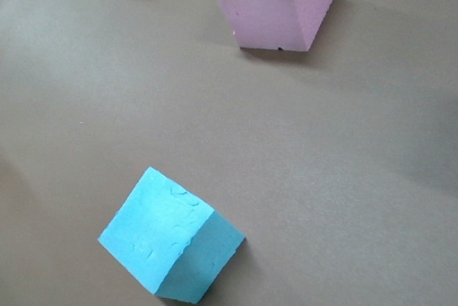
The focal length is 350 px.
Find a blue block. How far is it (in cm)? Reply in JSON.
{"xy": [169, 246], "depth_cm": 20.7}
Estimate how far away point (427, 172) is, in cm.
20.8
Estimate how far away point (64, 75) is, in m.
0.432
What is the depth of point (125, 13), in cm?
41.6
